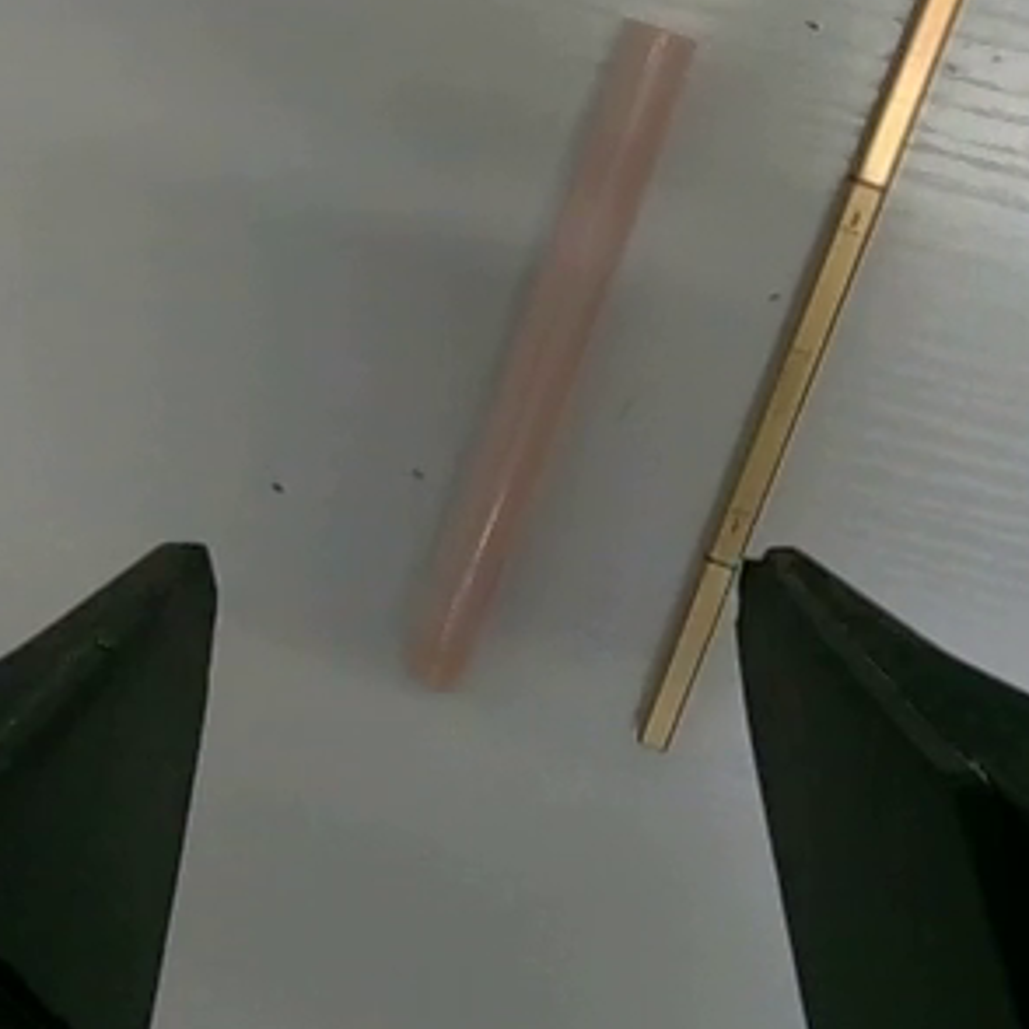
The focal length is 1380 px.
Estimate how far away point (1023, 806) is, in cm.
7.8
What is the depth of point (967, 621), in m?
0.252
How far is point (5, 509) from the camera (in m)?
0.283
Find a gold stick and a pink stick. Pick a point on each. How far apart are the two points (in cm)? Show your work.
Gold stick: pixel (936, 15), depth ≈ 22.9 cm
Pink stick: pixel (649, 68), depth ≈ 24.1 cm
Offset across the image ≈ 4.7 cm
Depth offset = 24.1 − 22.9 = 1.2 cm
Total distance = √(offset across the image² + depth offset²) = √(4.7² + 1.2²) = 4.9 cm
